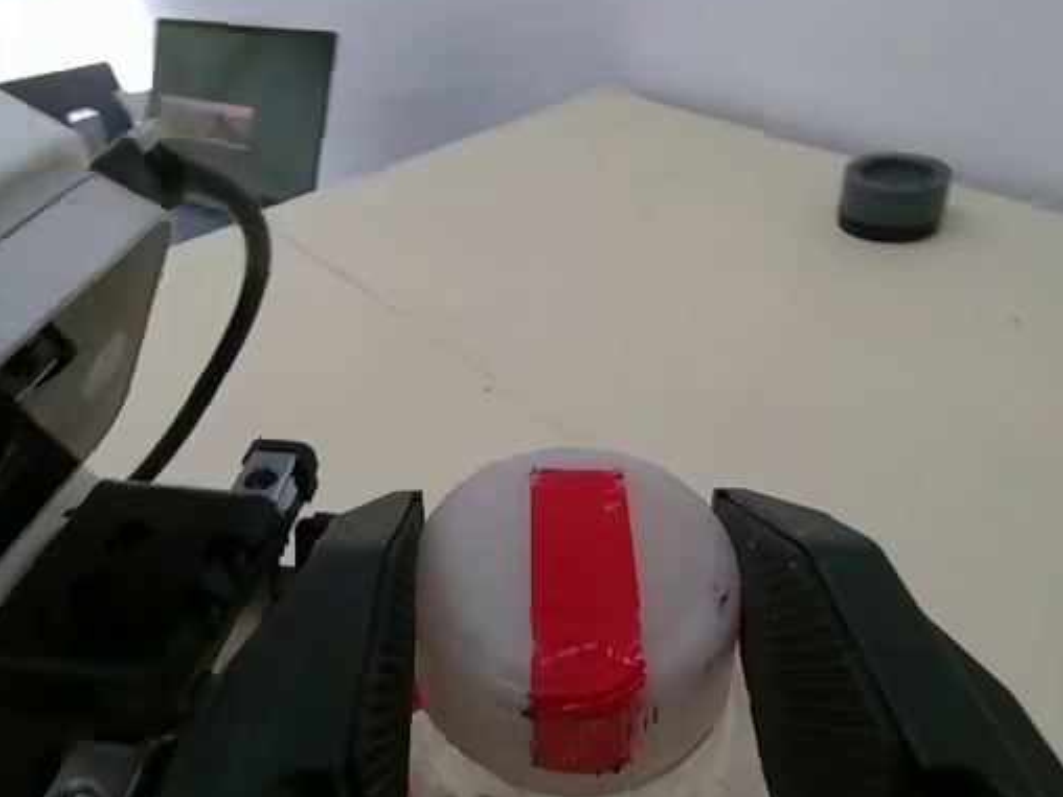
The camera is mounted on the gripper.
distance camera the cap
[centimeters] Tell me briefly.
From where the picture was taken, the cap is about 8.4cm away.
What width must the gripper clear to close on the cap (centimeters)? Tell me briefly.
The span of the cap from edge to edge is 3.4cm.
